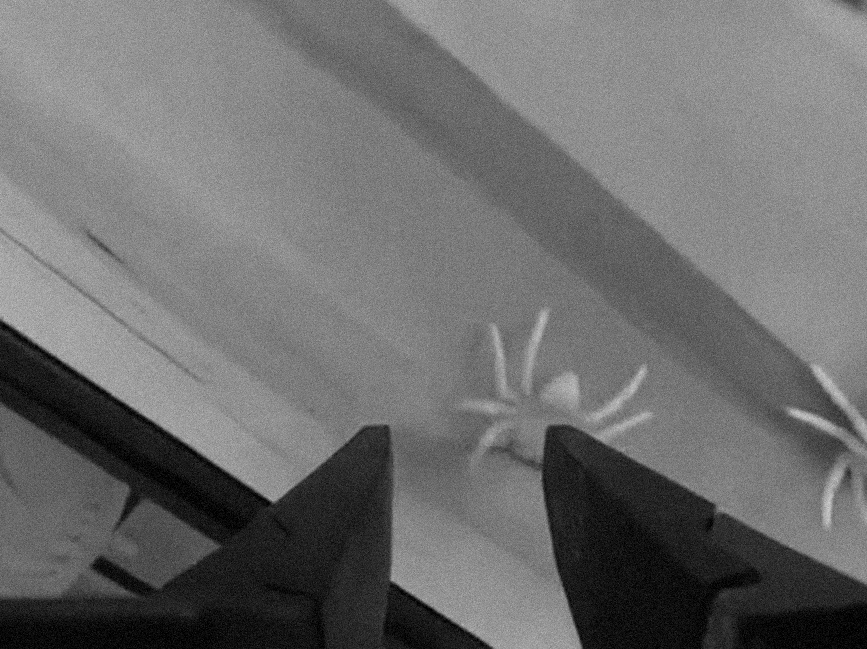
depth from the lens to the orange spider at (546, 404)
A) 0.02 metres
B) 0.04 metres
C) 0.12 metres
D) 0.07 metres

C) 0.12 metres

